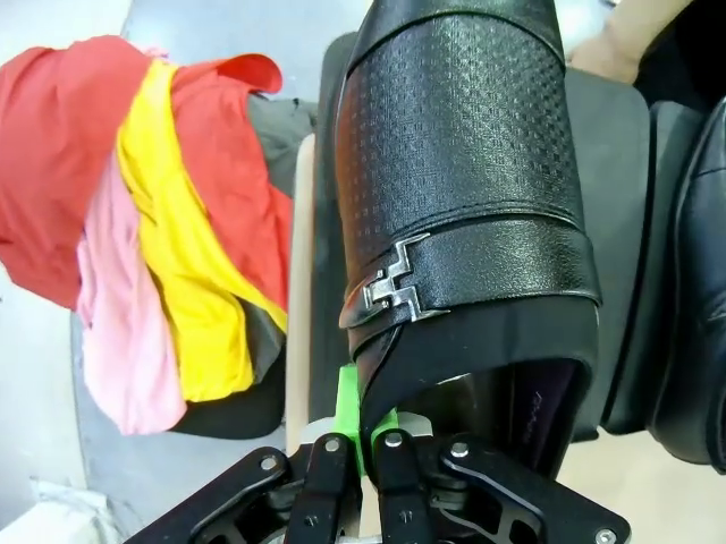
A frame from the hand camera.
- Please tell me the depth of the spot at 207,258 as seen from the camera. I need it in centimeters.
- 59.7 centimeters.
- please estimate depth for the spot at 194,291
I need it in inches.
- 26.9 inches.
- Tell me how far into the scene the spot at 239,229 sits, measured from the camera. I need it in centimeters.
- 47.9 centimeters.
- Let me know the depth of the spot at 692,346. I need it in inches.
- 8.1 inches.
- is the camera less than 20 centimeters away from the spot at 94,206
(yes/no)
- No.
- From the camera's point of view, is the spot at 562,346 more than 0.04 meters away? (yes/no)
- Yes.
